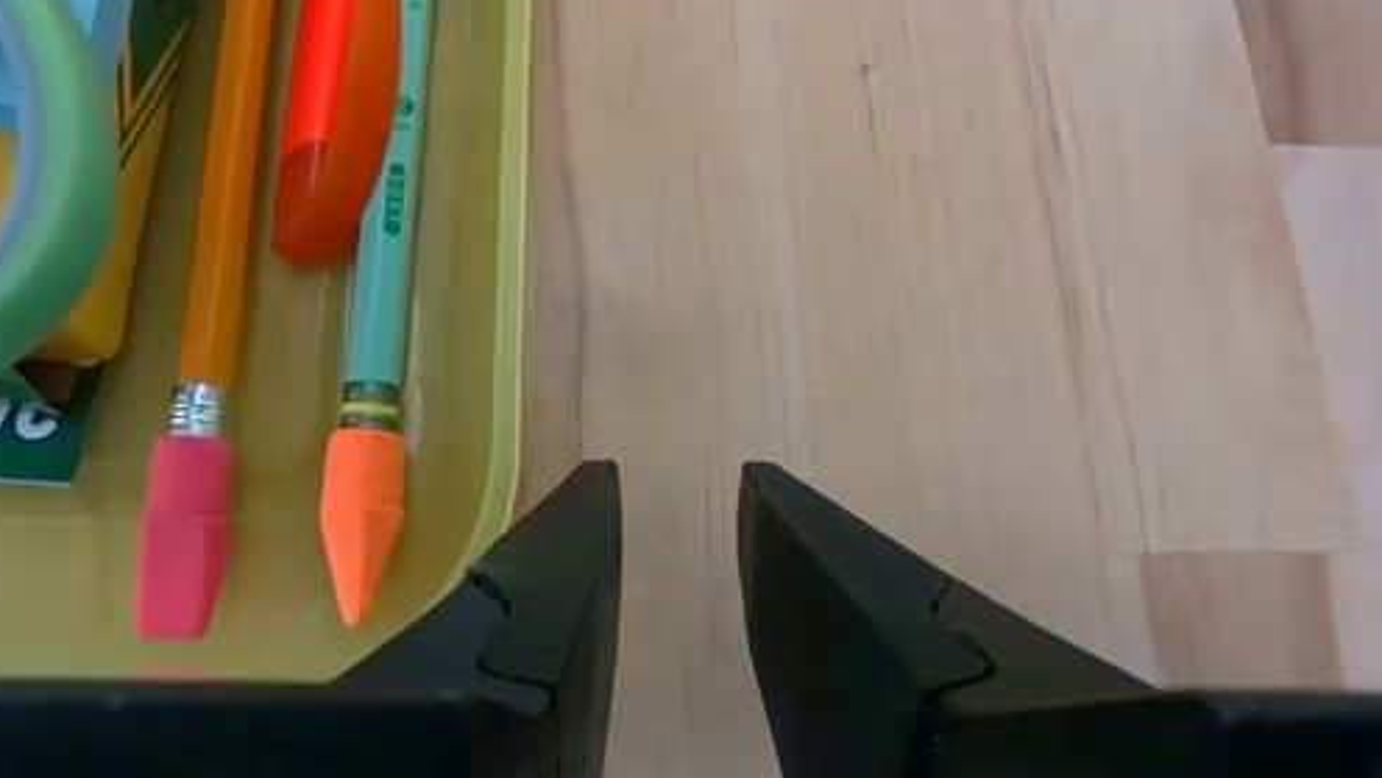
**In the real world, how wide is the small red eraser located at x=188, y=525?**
I'd estimate 1.0 centimetres.

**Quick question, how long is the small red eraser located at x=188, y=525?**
About 2.4 centimetres, I think.

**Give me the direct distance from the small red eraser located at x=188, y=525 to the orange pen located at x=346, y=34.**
Best guess: 6.7 centimetres.

